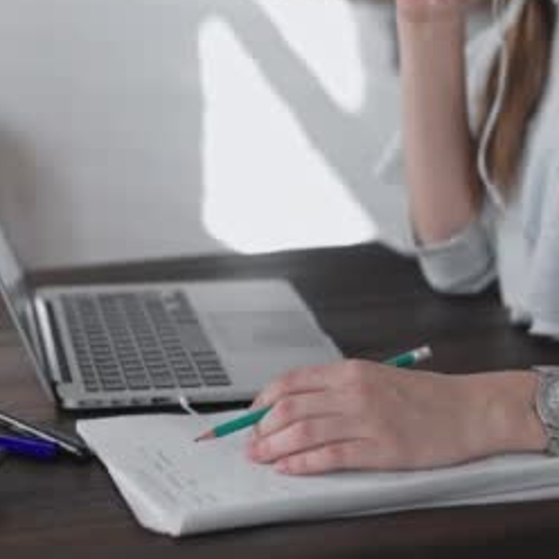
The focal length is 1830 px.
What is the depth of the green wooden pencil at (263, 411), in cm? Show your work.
Edge pixels: (194, 440), (432, 349)
Actual size across the line of sight ≈ 16.8 cm
Apparent size = √((432 - 194)² + (440 - 349)²) = 255 px
Depth = focal length × actual size / apparent size = 1830 × 16.8 / 255 = 120.6 cm
